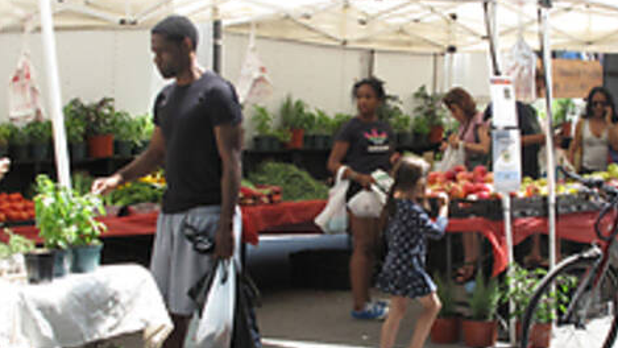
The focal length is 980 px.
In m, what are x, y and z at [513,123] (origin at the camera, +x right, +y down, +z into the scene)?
(1.46, -0.36, 6.96)

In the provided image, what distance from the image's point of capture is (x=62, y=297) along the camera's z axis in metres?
4.48

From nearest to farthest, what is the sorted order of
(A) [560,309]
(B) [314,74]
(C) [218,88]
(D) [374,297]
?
(C) [218,88], (A) [560,309], (D) [374,297], (B) [314,74]

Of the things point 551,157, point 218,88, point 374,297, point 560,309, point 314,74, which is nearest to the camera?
point 218,88

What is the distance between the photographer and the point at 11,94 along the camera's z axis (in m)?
8.42

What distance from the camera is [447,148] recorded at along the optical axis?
9.77 meters

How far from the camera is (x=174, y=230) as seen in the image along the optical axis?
17.1 ft

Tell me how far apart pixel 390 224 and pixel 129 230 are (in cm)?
281

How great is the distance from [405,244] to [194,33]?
2.13 m

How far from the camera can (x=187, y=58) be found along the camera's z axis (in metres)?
5.12

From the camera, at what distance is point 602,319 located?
6.01 metres

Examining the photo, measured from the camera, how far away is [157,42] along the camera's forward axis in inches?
200

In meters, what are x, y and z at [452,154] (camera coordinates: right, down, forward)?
(1.41, -0.19, 9.56)

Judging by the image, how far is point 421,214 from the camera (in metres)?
6.49

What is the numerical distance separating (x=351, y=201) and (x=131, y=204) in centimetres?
209

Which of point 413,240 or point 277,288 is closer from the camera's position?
point 413,240

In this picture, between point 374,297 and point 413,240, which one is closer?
point 413,240

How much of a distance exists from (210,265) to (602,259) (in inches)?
96.0

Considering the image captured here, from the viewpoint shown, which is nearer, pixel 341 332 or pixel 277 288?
pixel 341 332

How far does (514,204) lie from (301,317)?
2.24 metres

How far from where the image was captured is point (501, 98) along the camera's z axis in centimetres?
696

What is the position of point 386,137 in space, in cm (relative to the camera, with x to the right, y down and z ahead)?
(69, -32, 864)

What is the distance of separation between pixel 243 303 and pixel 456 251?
5815 millimetres
